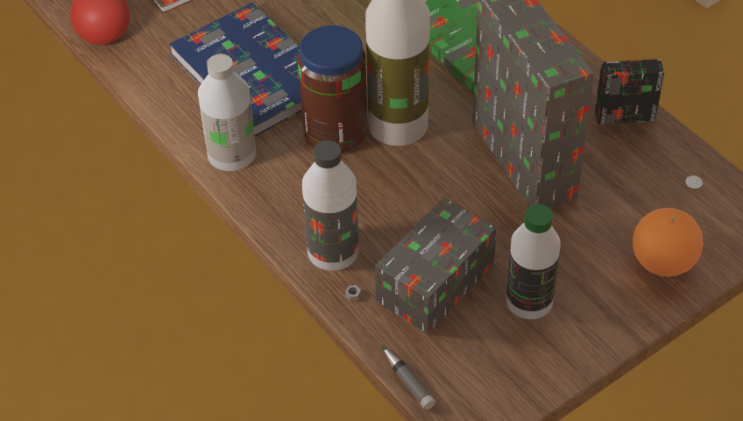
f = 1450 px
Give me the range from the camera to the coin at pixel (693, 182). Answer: 5.8 ft.
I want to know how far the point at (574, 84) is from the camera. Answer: 5.3 ft.
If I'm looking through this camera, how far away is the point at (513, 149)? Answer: 5.7 ft.
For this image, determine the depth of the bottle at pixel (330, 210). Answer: 5.3 ft.
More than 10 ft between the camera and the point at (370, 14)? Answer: Nope.
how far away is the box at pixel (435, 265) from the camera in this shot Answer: 5.3 ft.
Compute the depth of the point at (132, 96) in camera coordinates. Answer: 6.2 ft.
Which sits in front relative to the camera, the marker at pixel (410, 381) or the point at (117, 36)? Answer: The marker at pixel (410, 381).
